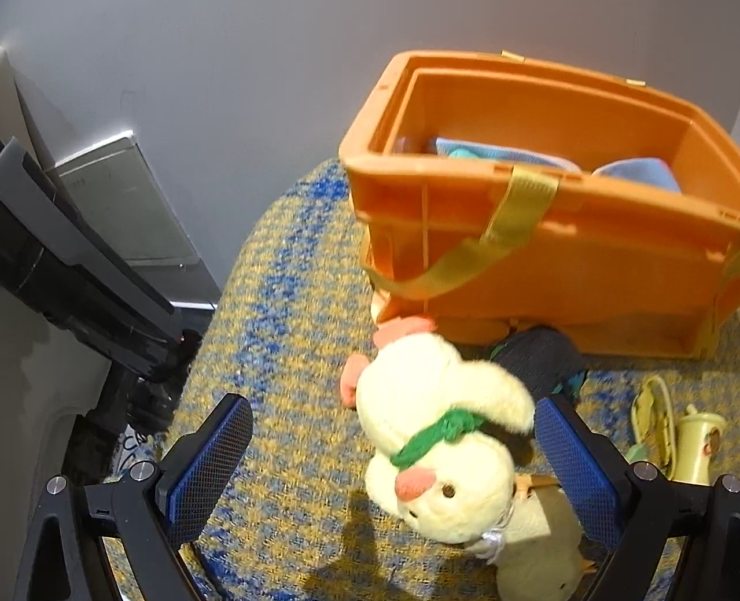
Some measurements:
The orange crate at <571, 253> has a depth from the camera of 154 millimeters.
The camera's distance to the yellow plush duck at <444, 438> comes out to 142 millimeters.
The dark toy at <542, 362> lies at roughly 168 millimeters from the camera.
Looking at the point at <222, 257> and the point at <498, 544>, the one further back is the point at <222, 257>.
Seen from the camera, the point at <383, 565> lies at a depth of 158 millimeters.
